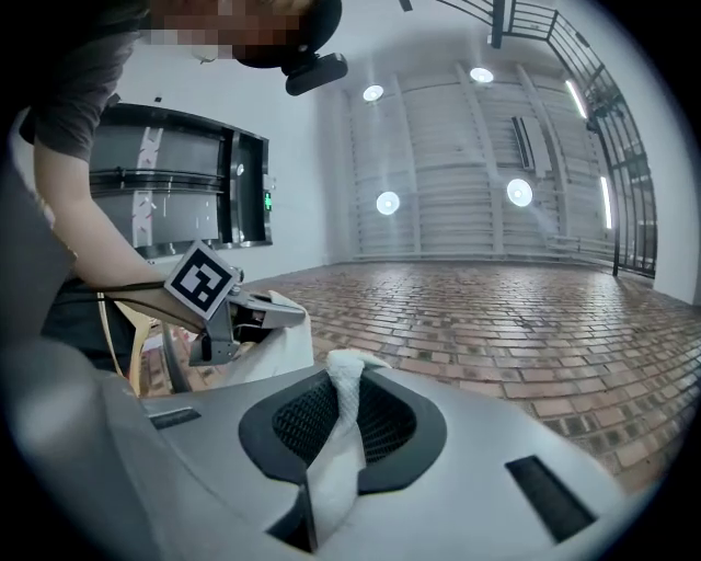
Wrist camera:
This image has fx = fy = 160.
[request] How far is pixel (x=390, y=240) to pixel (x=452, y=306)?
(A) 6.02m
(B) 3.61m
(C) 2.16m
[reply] (B)
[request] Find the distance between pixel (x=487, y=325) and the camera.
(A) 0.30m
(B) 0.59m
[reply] (B)
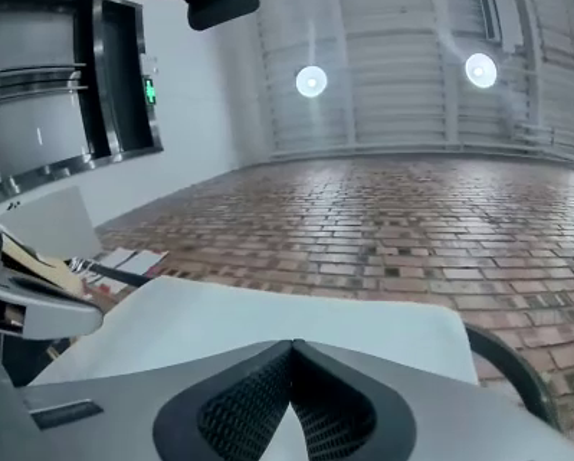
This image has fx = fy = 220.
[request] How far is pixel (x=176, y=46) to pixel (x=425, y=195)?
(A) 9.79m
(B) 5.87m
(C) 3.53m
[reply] (C)
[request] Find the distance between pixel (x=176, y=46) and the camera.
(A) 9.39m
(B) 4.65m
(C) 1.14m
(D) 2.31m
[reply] (D)
